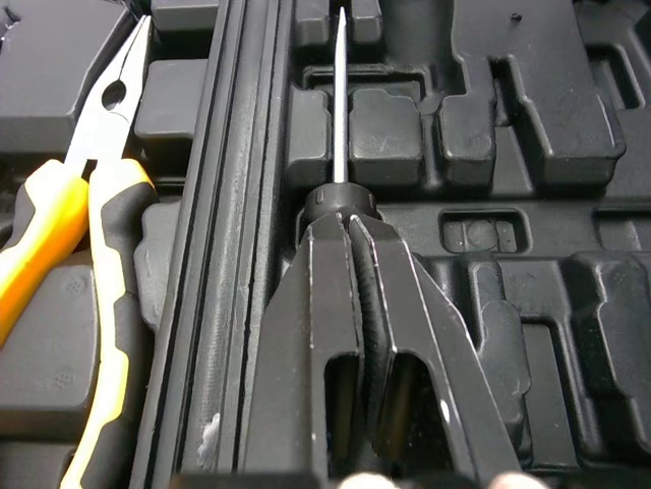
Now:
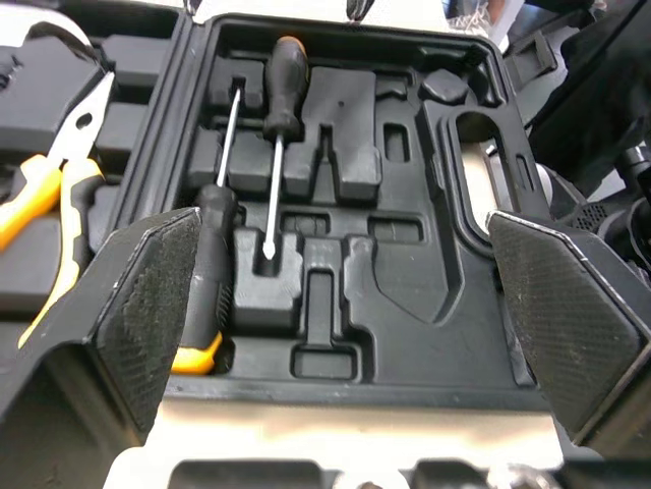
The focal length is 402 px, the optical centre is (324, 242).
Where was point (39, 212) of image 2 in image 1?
[58, 256]
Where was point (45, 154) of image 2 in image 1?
[61, 156]
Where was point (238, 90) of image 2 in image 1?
[342, 17]
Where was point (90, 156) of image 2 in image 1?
[127, 153]
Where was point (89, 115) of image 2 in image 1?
[120, 86]
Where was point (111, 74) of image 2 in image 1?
[146, 18]
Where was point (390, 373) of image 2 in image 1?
out of view
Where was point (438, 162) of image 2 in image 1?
out of view
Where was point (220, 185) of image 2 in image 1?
[341, 182]
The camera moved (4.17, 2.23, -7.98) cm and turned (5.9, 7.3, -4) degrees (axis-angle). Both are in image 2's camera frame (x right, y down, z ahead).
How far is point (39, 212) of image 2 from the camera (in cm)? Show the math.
Same point in image 1: (58, 256)
Lens distortion: small
Corrected for the turn = (58, 256) rotated by (-5.9, -7.3, 4) degrees = (-27, 279)
Parallax in y = 279 - 212 = 67 px
Pixels from centre = 279 - 242 = 37 px
Depth = (focal length · move down - pixels from centre · move ahead) / parallax = (402 · 2.23 - 37 · (-7.98)) / 67 = (896.46 - (-295.26)) / 67 = 1191.72 / 67 = 17.8 cm
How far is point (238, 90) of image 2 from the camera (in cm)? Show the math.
Same point in image 1: (342, 17)
Lens distortion: small
Corrected for the turn = (342, 17) rotated by (-5.9, -7.3, 4) degrees = (305, 69)
Parallax in x = 305 - 238 = 67 px
Pixels from centre = 305 - 324 = -19 px
Depth = (focal length · move right - pixels from centre · move ahead) / parallax = (402 · 4.17 - (-19) · (-7.98)) / 67 = (1676.34 - 151.62) / 67 = 1524.72 / 67 = 22.8 cm
